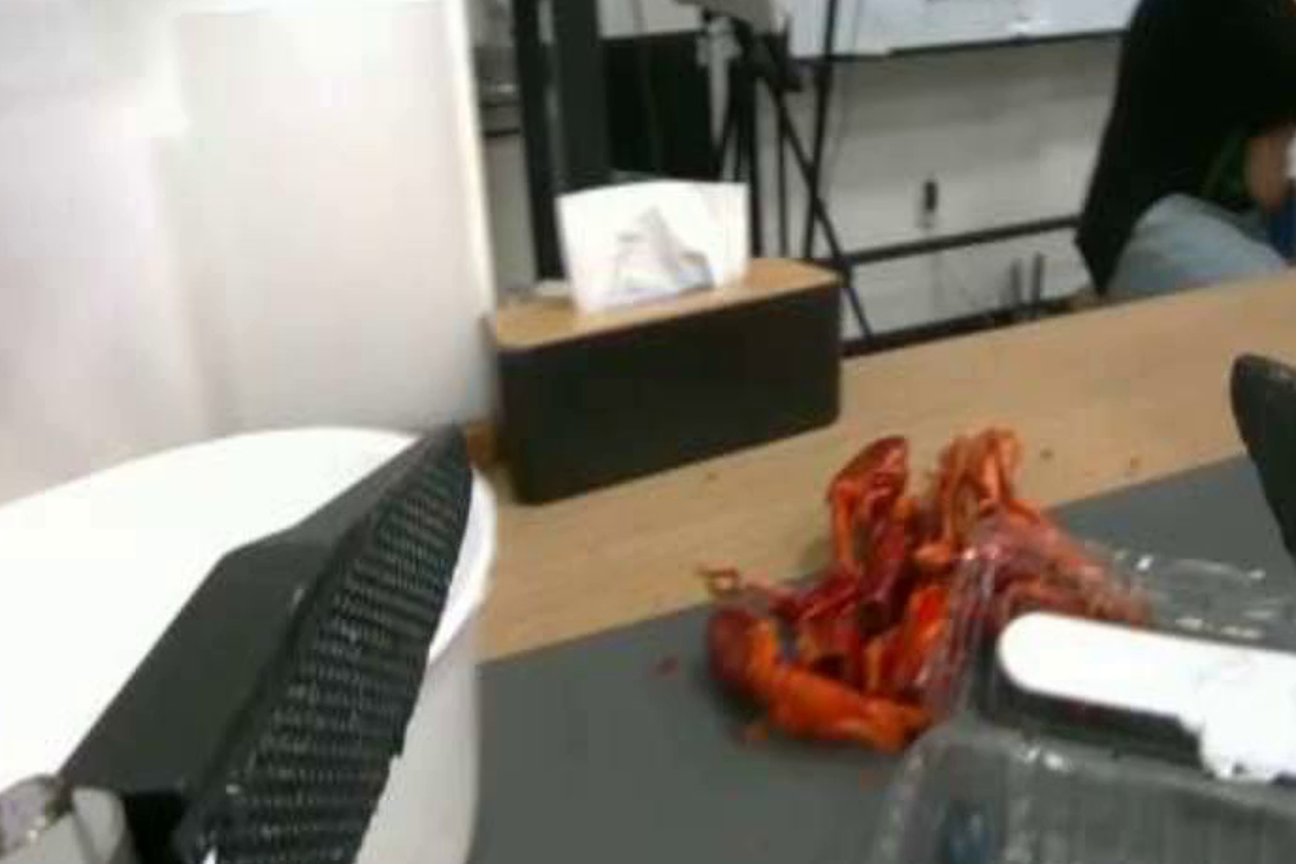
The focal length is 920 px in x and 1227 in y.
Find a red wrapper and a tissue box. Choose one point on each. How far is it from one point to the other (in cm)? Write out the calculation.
Red wrapper: at (890, 601), depth ≈ 41.0 cm
Tissue box: at (664, 373), depth ≈ 56.3 cm
Offset across the image ≈ 13.9 cm
Depth offset = 56.3 − 41.0 = 15.3 cm
Total distance = √(offset across the image² + depth offset²) = √(13.9² + 15.3²) = 20.7 cm
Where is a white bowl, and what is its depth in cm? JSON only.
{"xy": [36, 639], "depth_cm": 34.7}
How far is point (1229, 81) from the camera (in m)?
1.679
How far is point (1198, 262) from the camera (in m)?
1.718
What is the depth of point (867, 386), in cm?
68.2
